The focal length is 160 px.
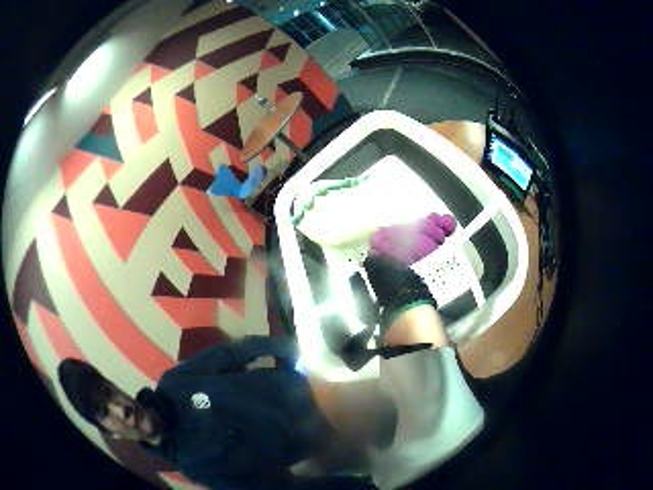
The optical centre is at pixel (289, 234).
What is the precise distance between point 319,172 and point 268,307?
66.76 inches

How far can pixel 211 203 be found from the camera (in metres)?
1.89

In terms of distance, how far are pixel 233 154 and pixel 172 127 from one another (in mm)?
894

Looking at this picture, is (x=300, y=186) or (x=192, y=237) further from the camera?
(x=192, y=237)

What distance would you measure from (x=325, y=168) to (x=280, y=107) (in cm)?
124.3

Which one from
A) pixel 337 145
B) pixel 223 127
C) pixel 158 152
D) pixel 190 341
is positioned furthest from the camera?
pixel 223 127

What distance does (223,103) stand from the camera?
5.111 ft

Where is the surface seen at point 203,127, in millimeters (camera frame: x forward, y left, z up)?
(1563, 1076, 1328)

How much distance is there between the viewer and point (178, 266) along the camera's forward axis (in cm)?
120.4

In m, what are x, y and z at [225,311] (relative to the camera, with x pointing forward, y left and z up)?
(1.292, 0.587, -0.705)

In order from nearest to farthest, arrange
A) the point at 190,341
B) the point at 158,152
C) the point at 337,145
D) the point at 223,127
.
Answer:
the point at 337,145 < the point at 190,341 < the point at 158,152 < the point at 223,127

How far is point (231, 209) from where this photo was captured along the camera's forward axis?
2.14m

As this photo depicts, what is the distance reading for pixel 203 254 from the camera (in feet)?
4.86

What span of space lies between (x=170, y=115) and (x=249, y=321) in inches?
96.23

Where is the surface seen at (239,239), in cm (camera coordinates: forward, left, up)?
(198.7, 64.4, -7.2)

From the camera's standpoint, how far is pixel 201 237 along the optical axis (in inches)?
61.35

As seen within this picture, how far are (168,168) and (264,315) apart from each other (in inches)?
78.77

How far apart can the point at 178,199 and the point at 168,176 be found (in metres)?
0.31

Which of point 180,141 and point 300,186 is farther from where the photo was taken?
point 180,141

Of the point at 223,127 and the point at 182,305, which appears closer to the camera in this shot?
the point at 182,305

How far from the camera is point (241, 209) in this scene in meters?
2.31

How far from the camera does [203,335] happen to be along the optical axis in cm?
98.8

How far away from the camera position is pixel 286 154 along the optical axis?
264.3cm
